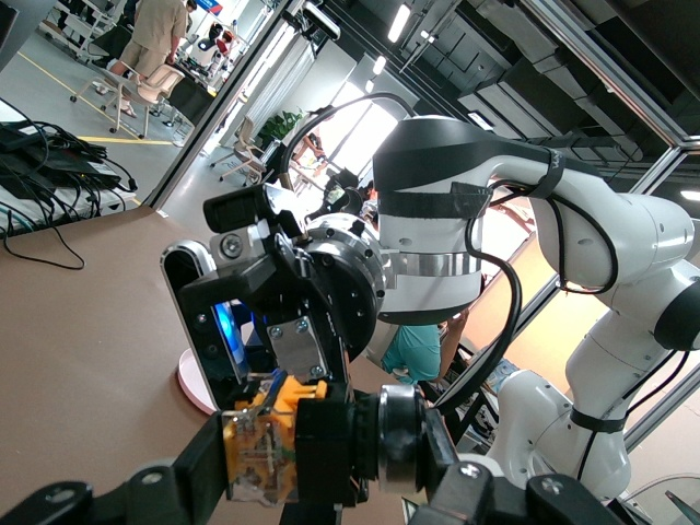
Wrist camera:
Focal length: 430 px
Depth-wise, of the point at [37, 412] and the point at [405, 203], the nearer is the point at [405, 203].
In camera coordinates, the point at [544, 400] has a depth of 80.2 cm.
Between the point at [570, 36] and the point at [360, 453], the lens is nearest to the point at [360, 453].
